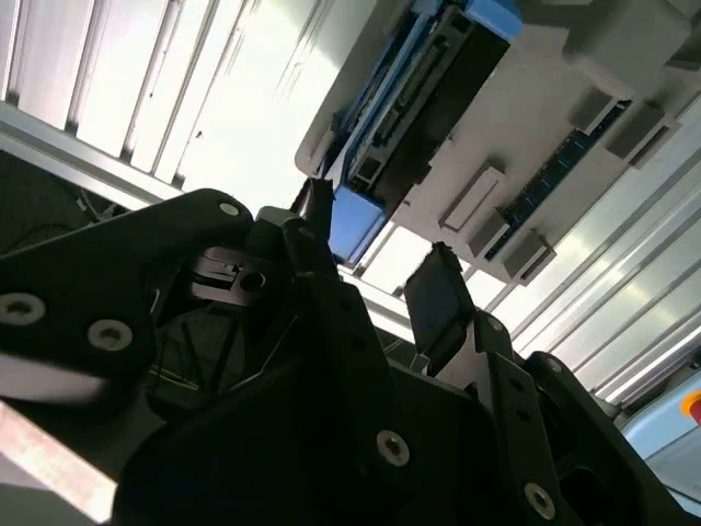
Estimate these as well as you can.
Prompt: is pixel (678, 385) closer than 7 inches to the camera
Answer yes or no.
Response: no

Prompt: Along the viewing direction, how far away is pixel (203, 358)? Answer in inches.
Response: Around 51.3 inches.

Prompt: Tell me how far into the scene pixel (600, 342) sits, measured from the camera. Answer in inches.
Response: Looks like 15.8 inches.

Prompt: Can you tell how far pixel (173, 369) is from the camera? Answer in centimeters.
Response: Pixel (173, 369) sits about 138.4 centimeters away.

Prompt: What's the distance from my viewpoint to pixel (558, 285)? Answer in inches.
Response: Estimated at 14.6 inches.

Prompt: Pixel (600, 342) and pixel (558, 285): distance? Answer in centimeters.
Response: Close to 8.4 centimeters.

